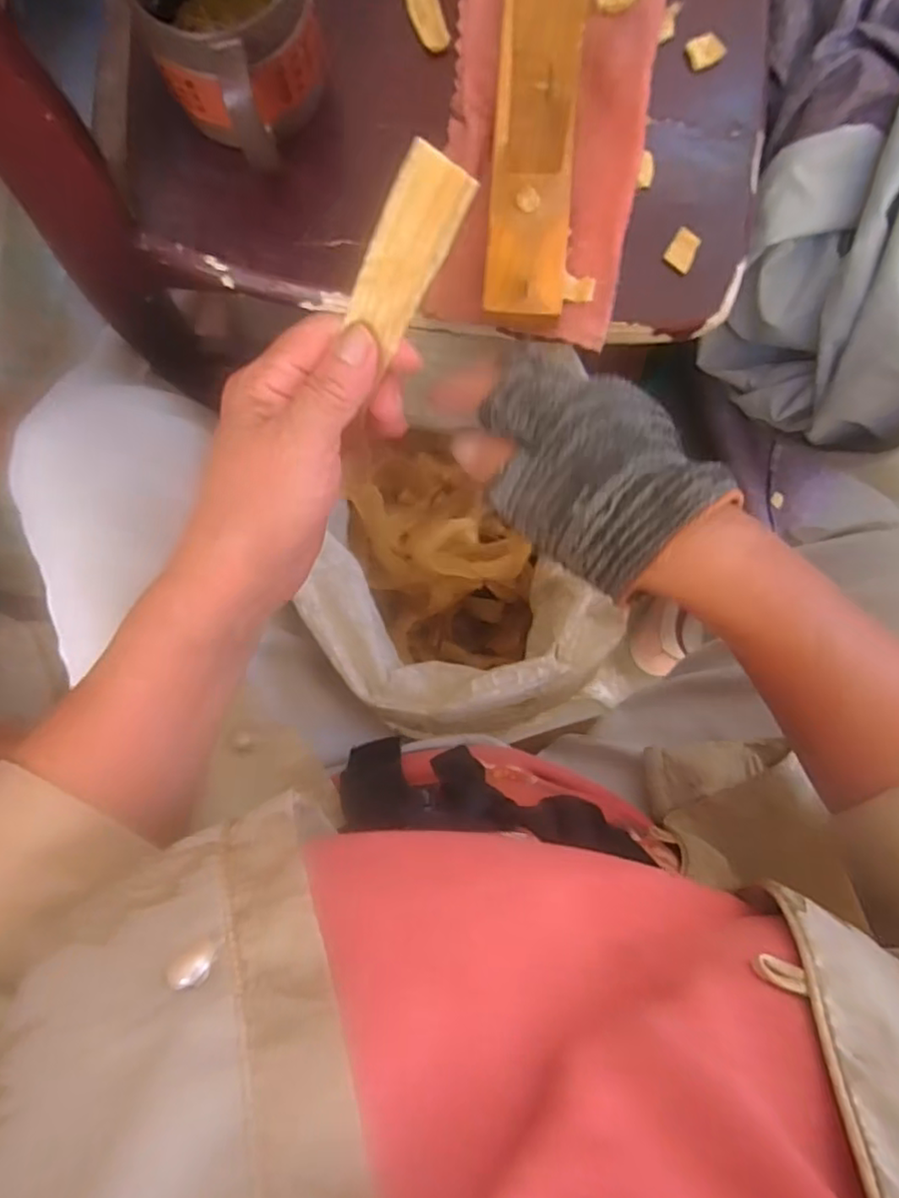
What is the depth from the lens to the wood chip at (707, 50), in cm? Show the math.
Edge pixels: (687, 62), (725, 45)
Physical size across the line of sight ≈ 2.5 cm
Size in the image = sqrt((725 - 687)^2 + (62 - 45)^2) = 42 px
Focal length ≈ 660 px
Distance = focal length * physical size / size in the image = 660 * 2.5 / 42 = 39.3 cm
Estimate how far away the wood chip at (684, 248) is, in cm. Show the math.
Edge pixels: (695, 233), (672, 270)
Physical size across the line of sight ≈ 2.6 cm
Size in the image = sqrt((695 - 672)^2 + (270 - 233)^2) = 44 px
Distance = focal length * physical size / size in the image = 660 * 2.6 / 44 = 39.0 cm
